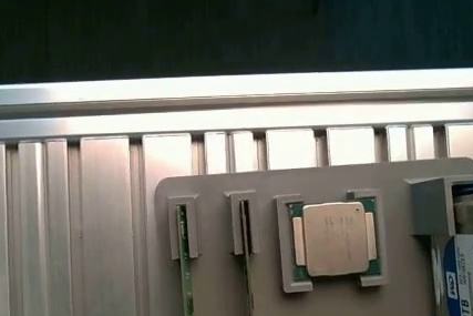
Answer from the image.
Input: Can you confirm whether the square silver processor is wider than 68 mm? Reply YES or NO.
Output: NO
Input: Would the square silver processor have to shift to the right or to the left to be centred horizontally in the shot?
Output: left
